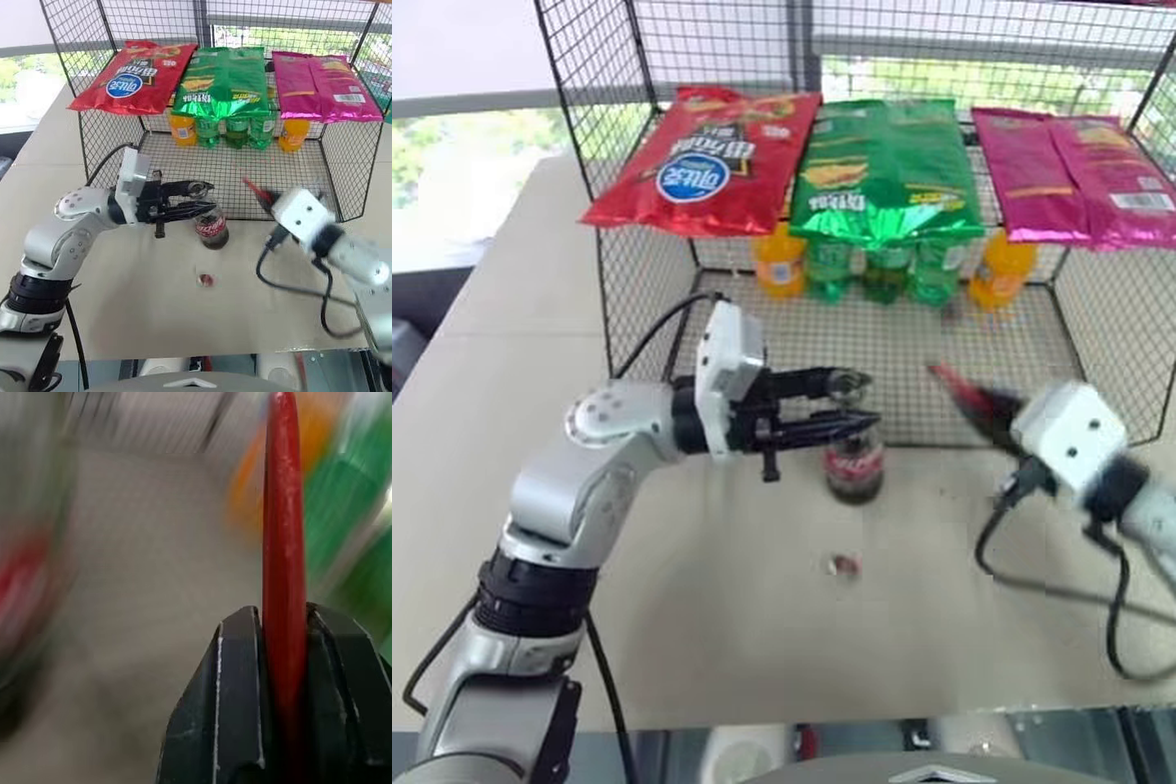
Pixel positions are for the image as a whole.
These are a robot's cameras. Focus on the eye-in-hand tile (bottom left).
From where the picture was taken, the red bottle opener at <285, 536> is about 6.7 cm away.
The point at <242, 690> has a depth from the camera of 6.4 cm.
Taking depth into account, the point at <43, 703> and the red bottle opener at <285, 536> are 17.6 cm apart.
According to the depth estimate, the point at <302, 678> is 6.7 cm from the camera.
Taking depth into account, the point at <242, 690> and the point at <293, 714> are 0.9 cm apart.
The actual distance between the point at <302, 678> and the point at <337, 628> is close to 1.3 cm.
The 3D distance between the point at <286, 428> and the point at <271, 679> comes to 4.3 cm.
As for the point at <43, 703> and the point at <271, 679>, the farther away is the point at <43, 703>.
